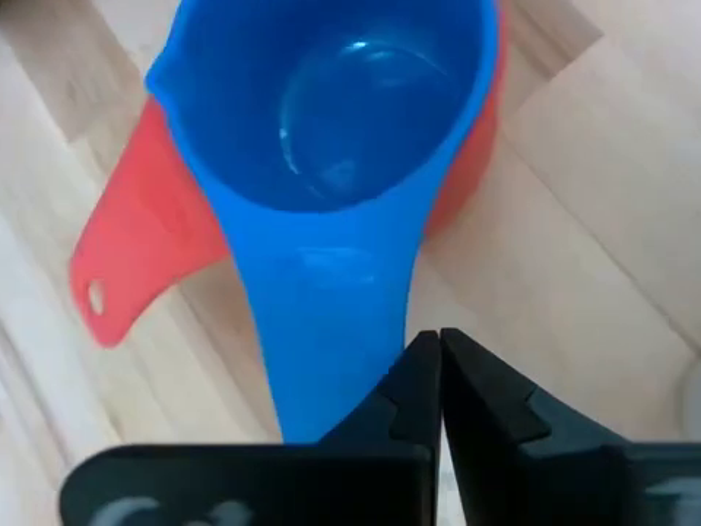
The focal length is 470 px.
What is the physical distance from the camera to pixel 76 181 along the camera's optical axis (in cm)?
20.5

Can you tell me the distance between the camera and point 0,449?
0.201 metres

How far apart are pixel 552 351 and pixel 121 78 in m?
0.196

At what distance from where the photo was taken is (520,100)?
146 millimetres

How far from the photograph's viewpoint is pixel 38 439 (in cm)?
19.6

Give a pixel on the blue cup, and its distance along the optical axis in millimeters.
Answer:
(323,108), 154 millimeters

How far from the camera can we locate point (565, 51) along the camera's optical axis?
143 mm

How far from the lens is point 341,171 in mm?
150

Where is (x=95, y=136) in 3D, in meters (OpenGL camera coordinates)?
(-0.104, 0.052, -0.204)

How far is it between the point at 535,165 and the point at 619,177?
25 millimetres

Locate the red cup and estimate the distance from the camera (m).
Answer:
(126, 263), 0.127 m

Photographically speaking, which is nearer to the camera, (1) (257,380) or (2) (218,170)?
(2) (218,170)

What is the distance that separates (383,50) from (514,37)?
43mm

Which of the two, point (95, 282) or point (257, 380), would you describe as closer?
point (95, 282)

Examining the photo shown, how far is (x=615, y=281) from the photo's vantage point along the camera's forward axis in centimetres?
13.1

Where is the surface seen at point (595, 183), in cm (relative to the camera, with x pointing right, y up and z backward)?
(7.3, 2.4, -13.6)

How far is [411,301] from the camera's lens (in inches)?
5.94

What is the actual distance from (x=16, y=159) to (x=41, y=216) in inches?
1.22

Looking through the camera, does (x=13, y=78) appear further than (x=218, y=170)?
Yes
